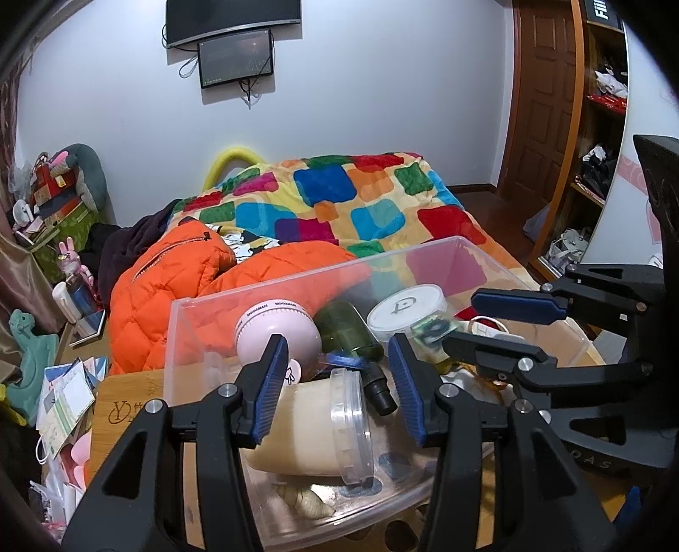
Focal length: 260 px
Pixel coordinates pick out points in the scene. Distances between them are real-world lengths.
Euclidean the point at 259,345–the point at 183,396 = 60 mm
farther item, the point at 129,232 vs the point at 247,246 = the point at 129,232
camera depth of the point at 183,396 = 115 mm
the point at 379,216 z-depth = 644 mm
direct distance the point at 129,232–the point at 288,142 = 1058 mm
